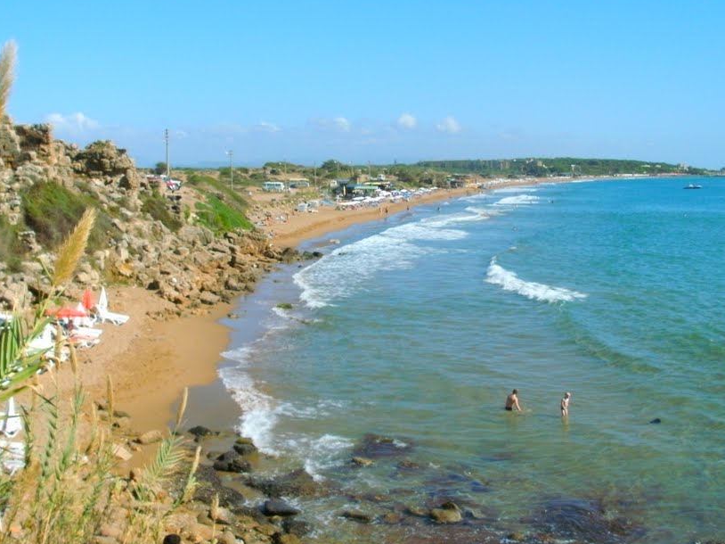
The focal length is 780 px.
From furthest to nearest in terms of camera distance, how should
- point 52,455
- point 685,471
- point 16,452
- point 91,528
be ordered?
1. point 685,471
2. point 16,452
3. point 91,528
4. point 52,455

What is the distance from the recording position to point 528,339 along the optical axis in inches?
996

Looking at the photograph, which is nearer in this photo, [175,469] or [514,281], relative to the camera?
[175,469]

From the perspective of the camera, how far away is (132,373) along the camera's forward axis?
20.1m

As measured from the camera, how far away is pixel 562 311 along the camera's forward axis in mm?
29268

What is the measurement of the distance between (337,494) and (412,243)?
40.9 meters

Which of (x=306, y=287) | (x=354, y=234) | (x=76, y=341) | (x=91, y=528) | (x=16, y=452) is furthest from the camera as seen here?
(x=354, y=234)

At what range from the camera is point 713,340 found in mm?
25021

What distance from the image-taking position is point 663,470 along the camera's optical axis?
598 inches

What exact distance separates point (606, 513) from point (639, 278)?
26454mm

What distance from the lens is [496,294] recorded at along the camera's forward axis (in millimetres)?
33134

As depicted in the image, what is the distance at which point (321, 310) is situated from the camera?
1163 inches

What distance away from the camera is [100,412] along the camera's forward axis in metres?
15.3

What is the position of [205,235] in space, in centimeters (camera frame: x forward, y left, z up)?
(4285, 863, 198)

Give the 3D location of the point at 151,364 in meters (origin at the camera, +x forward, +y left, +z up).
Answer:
(21.18, 5.71, -2.50)

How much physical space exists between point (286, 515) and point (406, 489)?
2355 millimetres

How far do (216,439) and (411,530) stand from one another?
5.33m

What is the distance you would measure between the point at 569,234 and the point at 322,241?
67.8ft

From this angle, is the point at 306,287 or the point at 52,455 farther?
the point at 306,287

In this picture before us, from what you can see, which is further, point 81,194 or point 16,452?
point 81,194

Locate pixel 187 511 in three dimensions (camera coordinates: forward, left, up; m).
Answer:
(12.24, 2.73, -3.73)

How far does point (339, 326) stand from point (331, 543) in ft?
48.8

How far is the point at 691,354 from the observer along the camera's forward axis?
23.5 meters
